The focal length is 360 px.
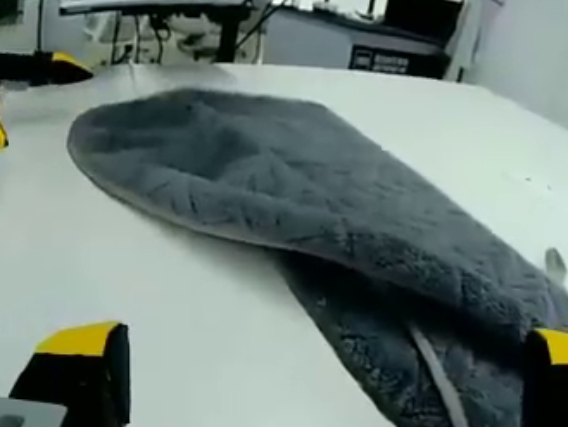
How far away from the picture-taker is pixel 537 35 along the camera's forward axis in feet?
6.193

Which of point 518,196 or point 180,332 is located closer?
point 180,332

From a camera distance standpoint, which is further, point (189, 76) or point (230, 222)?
point (189, 76)

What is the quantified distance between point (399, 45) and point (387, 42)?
114 millimetres

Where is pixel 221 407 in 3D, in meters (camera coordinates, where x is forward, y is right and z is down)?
(0.136, -0.027, 0.081)

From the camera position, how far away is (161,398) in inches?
5.24

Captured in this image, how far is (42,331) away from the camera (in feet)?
0.466

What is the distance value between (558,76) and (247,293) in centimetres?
272.3

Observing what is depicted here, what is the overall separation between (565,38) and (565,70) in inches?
8.87

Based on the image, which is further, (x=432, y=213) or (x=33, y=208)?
(x=432, y=213)

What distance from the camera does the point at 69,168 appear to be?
0.260m

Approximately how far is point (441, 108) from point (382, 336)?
1.844 feet

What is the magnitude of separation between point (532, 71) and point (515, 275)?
261.7cm

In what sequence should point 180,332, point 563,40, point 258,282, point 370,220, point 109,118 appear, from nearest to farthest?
point 180,332
point 258,282
point 370,220
point 109,118
point 563,40

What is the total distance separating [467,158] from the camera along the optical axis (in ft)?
1.336

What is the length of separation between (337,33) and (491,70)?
3.988 feet

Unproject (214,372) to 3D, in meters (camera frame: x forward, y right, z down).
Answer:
(0.149, -0.031, 0.070)

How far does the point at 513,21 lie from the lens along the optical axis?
6.519 ft

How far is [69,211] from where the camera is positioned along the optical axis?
21.8 centimetres

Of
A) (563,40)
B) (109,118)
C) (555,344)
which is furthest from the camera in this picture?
(563,40)

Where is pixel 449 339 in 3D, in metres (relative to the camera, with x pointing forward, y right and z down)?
(0.159, 0.079, 0.064)

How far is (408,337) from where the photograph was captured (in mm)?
167

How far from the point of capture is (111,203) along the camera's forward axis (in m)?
0.235
